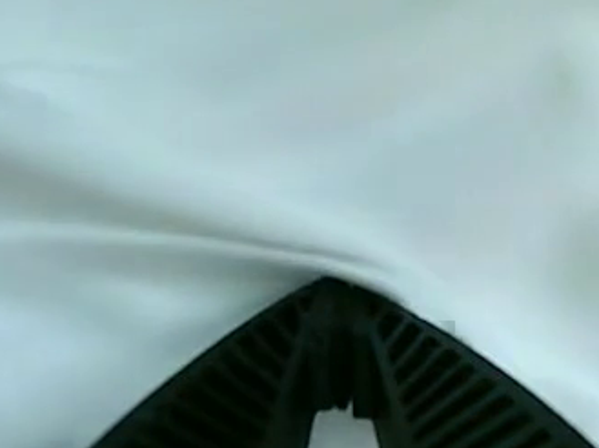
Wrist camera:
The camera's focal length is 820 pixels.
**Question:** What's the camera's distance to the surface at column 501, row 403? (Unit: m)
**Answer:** 0.100 m.

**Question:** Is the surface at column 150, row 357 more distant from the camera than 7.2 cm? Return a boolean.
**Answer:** True

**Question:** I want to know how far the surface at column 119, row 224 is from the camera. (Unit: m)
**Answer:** 0.133 m.

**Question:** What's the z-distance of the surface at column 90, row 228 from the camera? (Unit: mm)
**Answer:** 133 mm.

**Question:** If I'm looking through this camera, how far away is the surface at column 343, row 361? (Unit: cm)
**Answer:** 12.1 cm.

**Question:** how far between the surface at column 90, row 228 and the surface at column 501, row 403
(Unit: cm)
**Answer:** 6.9 cm.

